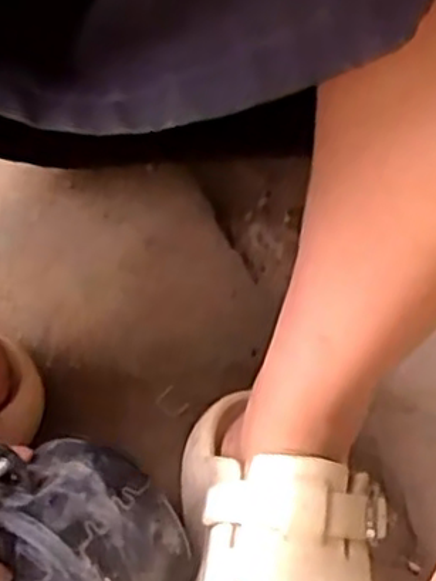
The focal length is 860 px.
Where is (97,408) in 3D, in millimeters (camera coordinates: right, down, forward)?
(-74, 72, 526)

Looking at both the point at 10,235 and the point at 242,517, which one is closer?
the point at 242,517

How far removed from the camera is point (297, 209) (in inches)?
24.04

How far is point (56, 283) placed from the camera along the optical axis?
57.3 cm

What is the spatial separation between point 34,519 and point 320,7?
23.6 centimetres

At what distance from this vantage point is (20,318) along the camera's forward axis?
554 mm

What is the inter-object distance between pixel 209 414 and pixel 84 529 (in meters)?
0.14

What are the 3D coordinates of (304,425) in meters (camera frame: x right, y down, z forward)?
(0.040, 0.062, 0.393)

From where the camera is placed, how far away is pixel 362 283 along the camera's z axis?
344mm

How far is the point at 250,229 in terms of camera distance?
0.60 meters

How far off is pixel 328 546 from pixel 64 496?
0.12m

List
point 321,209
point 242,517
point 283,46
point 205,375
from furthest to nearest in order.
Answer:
point 205,375 > point 242,517 > point 321,209 > point 283,46

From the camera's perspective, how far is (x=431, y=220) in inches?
12.29

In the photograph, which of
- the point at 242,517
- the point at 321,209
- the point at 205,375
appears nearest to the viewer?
the point at 321,209

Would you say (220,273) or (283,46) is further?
(220,273)

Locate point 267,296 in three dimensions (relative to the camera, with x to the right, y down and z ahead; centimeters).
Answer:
(3.3, 0.5, 57.8)

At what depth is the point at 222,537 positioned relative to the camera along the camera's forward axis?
398 mm

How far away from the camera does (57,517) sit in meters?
0.37

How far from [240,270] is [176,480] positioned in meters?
0.16

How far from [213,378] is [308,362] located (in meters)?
0.17

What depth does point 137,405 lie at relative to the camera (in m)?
0.53

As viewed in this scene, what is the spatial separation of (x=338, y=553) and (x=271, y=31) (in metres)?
0.24
